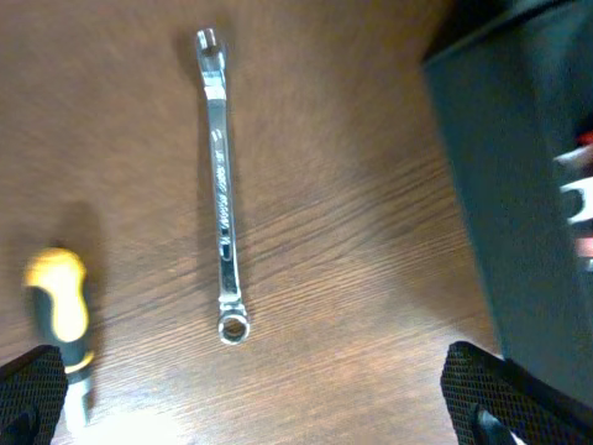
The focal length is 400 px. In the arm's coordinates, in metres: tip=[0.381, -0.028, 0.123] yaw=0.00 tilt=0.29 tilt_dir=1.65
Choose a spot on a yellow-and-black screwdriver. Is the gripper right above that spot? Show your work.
Yellow-and-black screwdriver: at (56, 286)
Going straight down, the gripper lands at: (260, 244)
Gap right in the picture ~ -0.103 m
Gap up in the picture ~ -0.016 m
Picture right, in the arm's axes = (cos(yaw), sin(yaw)) = (cos(0.00), sin(0.00)) = (1.000, 0.000)
Picture up, in the arm's axes = (-sin(yaw), cos(yaw)) = (0.000, 1.000)
Move = gap right * picture right + gap up * picture up = -0.103 * (1.000, 0.000) + (-0.016) * (0.000, 1.000) = (-0.103, -0.016) m
Target = tip + move = (0.381, -0.028) + (-0.103, -0.016) = (0.278, -0.044) m
Length of the move = sqrt((-0.103)**2 + (-0.016)**2) = 0.104 m
Lined up (within 0.02 m)? 0.104 >= 0.02, so no
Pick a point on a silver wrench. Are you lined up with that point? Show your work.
Silver wrench: at (210, 47)
Going straight down, the gripper lands at: (260, 244)
Gap right in the picture ~ -0.026 m
Gap up in the picture ~ 0.103 m
Picture right, in the arm's axes = (cos(yaw), sin(yaw)) = (cos(0.00), sin(0.00)) = (1.000, 0.000)
Picture up, in the arm's axes = (-sin(yaw), cos(yaw)) = (0.000, 1.000)
Move = gap right * picture right + gap up * picture up = -0.026 * (1.000, 0.000) + 0.103 * (0.000, 1.000) = (-0.026, 0.103) m
Target = tip + move = (0.381, -0.028) + (-0.026, 0.103) = (0.355, 0.075) m
Length of the move = sqrt((-0.026)**2 + 0.103**2) = 0.106 m
Lined up (within 0.02 m)? 0.106 >= 0.02, so no
